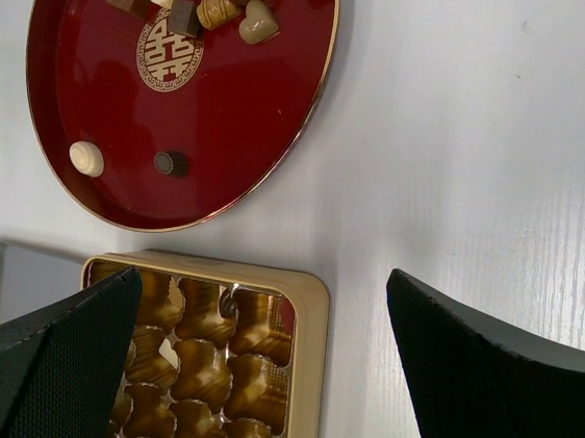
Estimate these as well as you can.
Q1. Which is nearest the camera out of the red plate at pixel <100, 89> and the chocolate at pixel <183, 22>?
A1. The chocolate is closest.

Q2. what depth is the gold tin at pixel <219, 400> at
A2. The camera is 27.6 centimeters from the gold tin at pixel <219, 400>.

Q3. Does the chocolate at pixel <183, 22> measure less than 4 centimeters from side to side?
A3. yes

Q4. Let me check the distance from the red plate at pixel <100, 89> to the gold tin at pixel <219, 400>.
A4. Around 28.6 centimeters.

